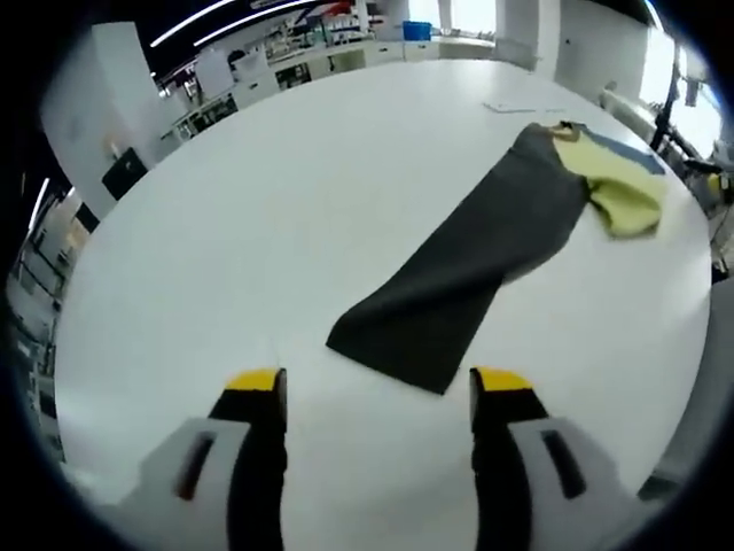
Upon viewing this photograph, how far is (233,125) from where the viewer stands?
1.644ft

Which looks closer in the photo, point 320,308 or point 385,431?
point 385,431

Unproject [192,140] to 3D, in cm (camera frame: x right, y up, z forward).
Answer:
(-63.4, 44.2, 55.7)

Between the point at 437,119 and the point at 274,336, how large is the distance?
38.5 cm

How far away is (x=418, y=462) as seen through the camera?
4.74 inches

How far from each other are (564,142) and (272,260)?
480mm

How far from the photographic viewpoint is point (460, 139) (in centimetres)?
29.4

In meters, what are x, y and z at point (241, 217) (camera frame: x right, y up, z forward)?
(-0.169, 0.065, 0.264)

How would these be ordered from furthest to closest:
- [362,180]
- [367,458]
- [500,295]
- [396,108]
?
[396,108] > [362,180] > [500,295] > [367,458]

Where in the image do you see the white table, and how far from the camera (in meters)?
(229, 230), 0.257 meters

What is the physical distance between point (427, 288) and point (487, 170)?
7.07 inches

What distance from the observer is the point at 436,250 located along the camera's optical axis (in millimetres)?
195

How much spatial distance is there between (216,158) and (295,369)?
0.469 m

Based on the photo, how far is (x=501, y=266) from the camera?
0.179 metres

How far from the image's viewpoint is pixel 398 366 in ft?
0.513

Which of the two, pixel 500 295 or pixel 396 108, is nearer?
pixel 500 295

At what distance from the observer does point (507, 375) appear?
0.288 ft

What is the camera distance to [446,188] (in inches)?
9.35

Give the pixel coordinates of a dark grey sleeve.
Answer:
[459, 270]
